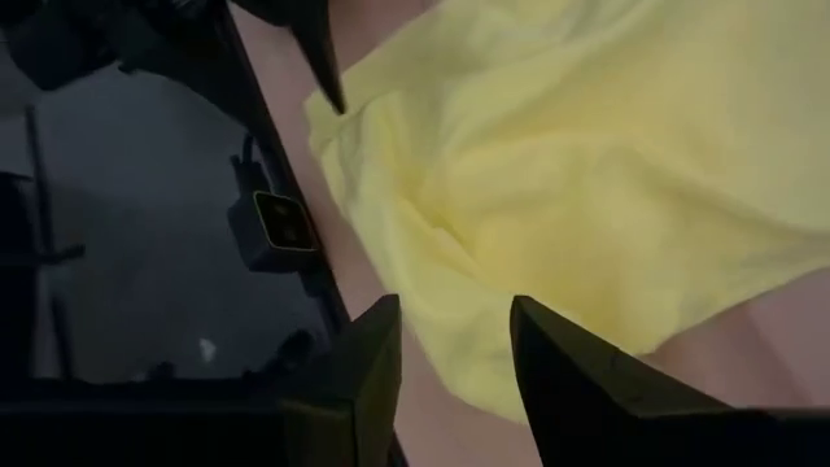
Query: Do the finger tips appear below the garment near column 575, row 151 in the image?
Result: yes
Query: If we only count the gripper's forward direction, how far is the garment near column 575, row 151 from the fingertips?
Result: 11.5 centimeters
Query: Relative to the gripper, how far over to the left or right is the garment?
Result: right 6.7 centimeters
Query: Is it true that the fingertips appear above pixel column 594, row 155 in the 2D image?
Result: no
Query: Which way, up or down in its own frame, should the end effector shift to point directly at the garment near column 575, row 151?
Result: up
